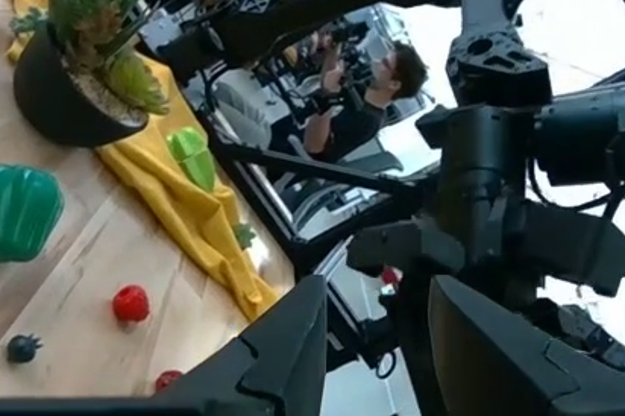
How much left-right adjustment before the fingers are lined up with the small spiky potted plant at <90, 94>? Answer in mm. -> 194 millimeters to the left
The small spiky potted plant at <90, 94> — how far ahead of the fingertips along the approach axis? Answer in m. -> ~0.27 meters
